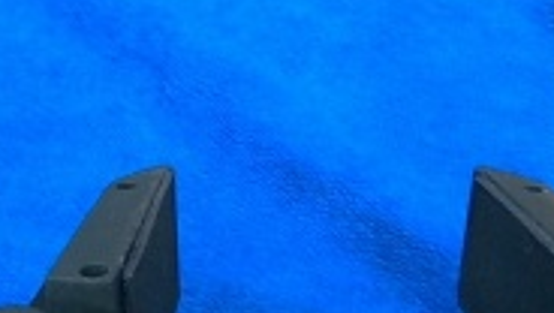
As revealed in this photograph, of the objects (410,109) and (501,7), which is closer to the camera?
(410,109)

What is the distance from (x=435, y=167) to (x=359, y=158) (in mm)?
20

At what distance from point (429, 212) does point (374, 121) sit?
33 mm

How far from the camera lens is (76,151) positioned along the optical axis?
18.3cm

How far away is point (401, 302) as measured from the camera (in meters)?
0.152

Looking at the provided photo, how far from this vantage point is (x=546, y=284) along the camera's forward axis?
8.2 cm

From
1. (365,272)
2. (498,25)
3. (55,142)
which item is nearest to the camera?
(365,272)

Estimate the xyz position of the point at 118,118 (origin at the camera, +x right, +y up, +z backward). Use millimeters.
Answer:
(-46, 11, -190)

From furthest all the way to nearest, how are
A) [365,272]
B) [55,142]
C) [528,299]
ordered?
[55,142] > [365,272] > [528,299]

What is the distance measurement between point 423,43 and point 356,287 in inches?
3.57

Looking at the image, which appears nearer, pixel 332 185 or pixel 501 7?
pixel 332 185

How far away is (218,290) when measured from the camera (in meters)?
0.155

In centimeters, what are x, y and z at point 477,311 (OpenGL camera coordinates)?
(3.2, -2.5, -10.4)

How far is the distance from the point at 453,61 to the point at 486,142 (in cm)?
3.3

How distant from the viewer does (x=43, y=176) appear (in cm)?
17.8

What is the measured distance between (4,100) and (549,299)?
0.166m

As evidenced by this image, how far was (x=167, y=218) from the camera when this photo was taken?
0.100 m

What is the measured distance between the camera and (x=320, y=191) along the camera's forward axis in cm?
17.1

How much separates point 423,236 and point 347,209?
2.0 centimetres

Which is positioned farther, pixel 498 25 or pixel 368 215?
pixel 498 25

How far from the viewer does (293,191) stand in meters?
0.171

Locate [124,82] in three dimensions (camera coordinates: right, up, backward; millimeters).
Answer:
(-46, 22, -199)

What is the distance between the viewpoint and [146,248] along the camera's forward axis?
0.276ft
